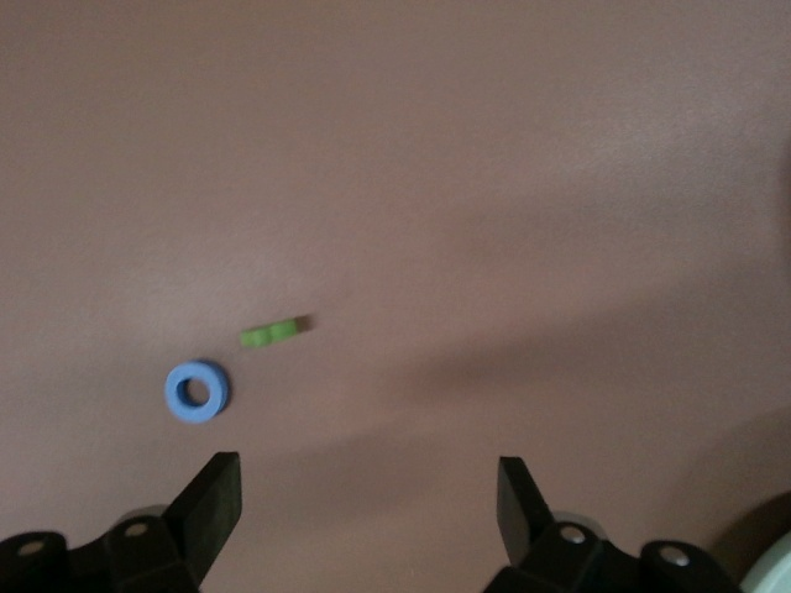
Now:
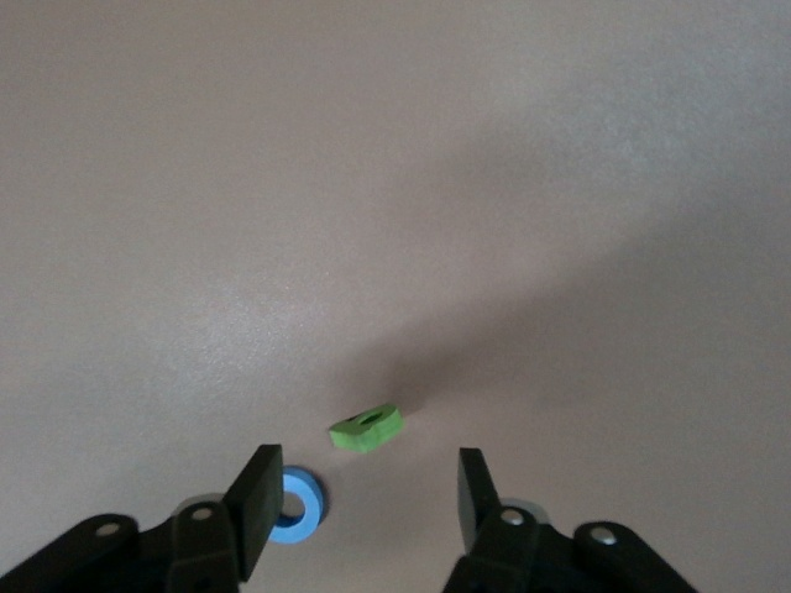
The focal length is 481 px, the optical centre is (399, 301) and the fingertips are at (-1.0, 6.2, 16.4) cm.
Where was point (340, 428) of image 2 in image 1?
[248, 330]
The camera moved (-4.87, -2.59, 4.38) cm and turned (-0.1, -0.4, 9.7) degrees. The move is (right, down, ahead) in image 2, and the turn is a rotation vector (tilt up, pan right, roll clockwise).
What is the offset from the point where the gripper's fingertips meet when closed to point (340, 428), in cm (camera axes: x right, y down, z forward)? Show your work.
Same point in image 1: (248, 330)
Lens distortion: small
With the camera's turn undone = (248, 330) rotated by (0.1, 0.4, -9.7) degrees = (259, 354)
Parallax in x = 259 - 340 = -81 px
Pixels from centre = 259 - 399 = -140 px
Depth = (focal length * move right - pixels from centre * move ahead) / parallax = (481 * (-4.87) - (-140) * 4.38) / (-81) = (-2342.47 - (-613.2)) / (-81) = -1729.27 / (-81) = 21.3 cm
Right of the camera = (x - centre x) * depth / focal length = (340 - 399) * 21.3 / 481 = -2.6 cm
Down from the camera = (y - centre y) * depth / focal length = (428 - 301) * 21.3 / 481 = 5.6 cm
Offset = (right, down, depth) - fingertips = (-2.6, 5.6, 21.3) - (-1.0, 6.2, 16.4) = (-1.6, -0.6, 4.9) cm
Between the fingers? no
